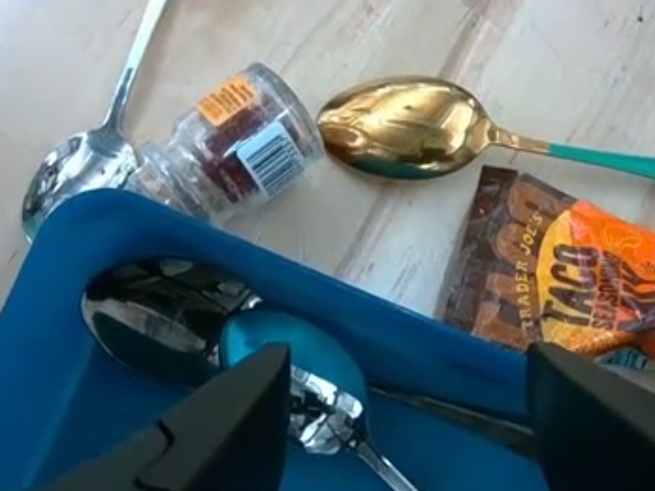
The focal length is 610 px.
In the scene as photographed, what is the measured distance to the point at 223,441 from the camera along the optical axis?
0.07 m

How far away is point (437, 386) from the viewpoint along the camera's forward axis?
0.22 metres

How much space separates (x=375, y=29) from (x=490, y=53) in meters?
0.05

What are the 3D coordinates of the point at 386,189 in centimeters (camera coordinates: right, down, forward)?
(2.4, -2.2, 24.4)

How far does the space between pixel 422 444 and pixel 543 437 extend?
5.62 inches

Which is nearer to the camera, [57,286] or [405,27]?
[57,286]

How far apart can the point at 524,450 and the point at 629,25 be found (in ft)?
0.62

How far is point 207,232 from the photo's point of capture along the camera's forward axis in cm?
16.4

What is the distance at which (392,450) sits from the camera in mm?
231

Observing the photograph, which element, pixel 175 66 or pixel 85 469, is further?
pixel 175 66

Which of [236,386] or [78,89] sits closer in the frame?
[236,386]

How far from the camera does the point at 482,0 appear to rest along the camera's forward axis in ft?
0.85

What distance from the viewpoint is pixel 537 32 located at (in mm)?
259

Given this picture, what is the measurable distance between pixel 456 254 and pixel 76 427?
0.15 meters

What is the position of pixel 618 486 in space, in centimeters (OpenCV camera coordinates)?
(3.7, 3.1, 7.5)

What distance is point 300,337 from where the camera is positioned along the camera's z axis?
203 mm

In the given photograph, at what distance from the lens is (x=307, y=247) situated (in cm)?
23.8
